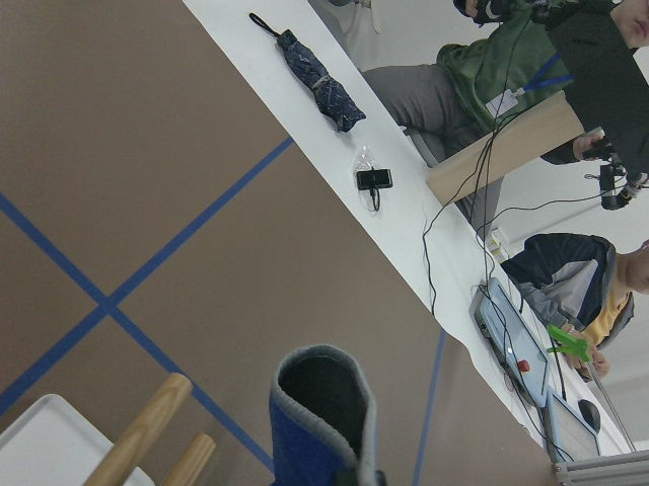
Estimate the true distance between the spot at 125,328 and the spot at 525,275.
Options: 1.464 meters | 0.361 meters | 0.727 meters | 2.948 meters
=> 1.464 meters
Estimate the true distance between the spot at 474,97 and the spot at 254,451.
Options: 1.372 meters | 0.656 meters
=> 1.372 meters
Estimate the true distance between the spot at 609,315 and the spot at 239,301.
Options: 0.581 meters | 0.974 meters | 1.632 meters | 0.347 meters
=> 1.632 meters
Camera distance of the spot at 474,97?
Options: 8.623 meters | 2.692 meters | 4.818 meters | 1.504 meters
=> 1.504 meters
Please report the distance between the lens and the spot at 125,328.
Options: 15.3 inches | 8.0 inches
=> 15.3 inches
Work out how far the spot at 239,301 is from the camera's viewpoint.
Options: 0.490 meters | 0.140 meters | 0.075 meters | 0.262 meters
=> 0.490 meters
